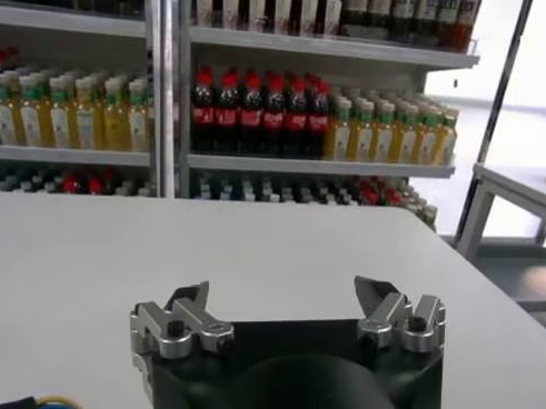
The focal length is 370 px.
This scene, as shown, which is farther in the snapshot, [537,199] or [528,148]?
[528,148]

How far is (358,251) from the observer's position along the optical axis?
51.0 cm

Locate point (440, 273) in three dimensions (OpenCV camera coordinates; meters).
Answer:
(0.220, 0.091, 0.473)

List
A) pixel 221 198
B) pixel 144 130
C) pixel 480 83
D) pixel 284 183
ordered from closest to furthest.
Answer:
pixel 144 130, pixel 221 198, pixel 284 183, pixel 480 83

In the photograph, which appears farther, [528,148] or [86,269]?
[528,148]

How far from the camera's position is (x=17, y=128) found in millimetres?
1047

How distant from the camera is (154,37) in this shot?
34.90 inches

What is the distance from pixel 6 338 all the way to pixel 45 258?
0.132 meters

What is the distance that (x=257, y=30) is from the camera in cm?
106.0

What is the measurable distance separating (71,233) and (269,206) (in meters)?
0.303

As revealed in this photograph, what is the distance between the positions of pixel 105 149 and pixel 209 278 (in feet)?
2.803

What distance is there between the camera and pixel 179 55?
3.206ft

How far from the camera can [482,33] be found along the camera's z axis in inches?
61.78

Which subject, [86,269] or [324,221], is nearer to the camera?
[86,269]

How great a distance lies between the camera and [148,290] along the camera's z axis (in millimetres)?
390

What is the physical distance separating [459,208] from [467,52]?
0.946 meters

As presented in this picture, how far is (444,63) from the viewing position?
44.82 inches

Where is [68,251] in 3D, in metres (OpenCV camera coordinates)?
(-0.250, 0.058, 0.443)

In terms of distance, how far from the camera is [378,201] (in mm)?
1313

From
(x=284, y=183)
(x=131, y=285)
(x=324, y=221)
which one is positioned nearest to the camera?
(x=131, y=285)

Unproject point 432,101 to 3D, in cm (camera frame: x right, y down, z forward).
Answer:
(56.4, -36.4, 128.4)

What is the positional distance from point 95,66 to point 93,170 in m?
0.379

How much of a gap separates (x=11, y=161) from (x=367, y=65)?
4.514ft
